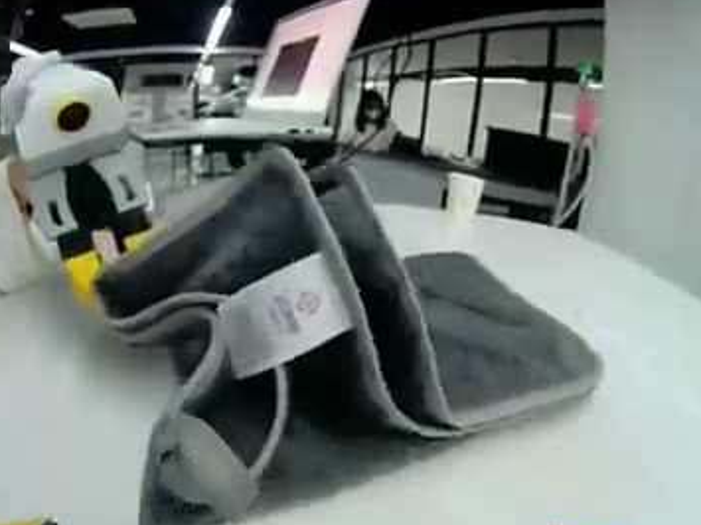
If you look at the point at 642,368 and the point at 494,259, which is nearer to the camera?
the point at 642,368

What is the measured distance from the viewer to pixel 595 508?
0.153 metres

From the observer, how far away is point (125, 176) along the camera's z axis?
0.256 m

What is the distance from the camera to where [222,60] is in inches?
230.18

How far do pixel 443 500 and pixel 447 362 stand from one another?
0.276 feet

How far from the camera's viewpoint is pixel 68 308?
10.39 inches

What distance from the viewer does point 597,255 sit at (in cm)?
81.3

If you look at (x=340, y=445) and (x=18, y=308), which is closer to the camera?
(x=340, y=445)

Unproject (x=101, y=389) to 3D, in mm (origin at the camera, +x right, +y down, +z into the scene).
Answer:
(-130, 64, 185)

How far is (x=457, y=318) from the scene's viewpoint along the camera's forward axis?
270 mm

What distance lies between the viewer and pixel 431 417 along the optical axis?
0.577 feet

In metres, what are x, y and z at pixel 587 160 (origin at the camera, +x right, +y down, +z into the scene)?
(1.529, -0.713, 2.347)

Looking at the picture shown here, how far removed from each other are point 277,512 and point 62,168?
26.1cm

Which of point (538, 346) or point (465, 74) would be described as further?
point (465, 74)

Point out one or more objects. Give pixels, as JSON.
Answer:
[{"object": "towel", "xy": [421, 346]}]

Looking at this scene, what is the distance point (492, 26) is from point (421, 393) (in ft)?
15.660

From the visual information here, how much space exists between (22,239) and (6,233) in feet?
0.053

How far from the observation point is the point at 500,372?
22.1 cm
